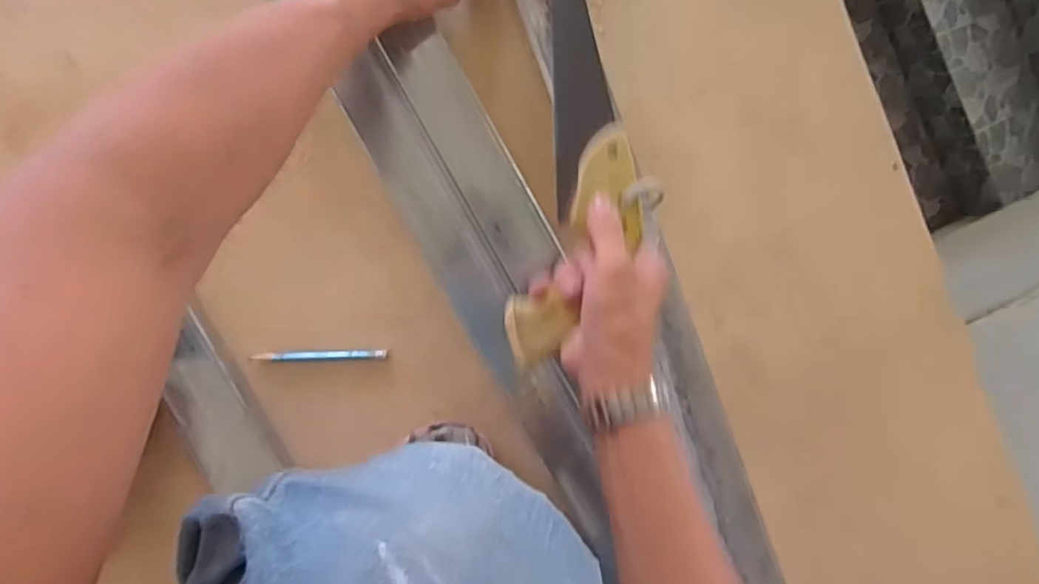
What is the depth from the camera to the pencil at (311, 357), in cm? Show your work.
Opposite edges: (251, 357), (389, 355)
Actual span parallel to the image plane ≈ 11.4 cm
Apparent span = √((389 - 251)² + (357 - 355)²) = 138 px
Focal length ≈ 580 px
Distance = focal length × actual span / apparent span = 580 × 11.4 / 138 = 47.9 cm
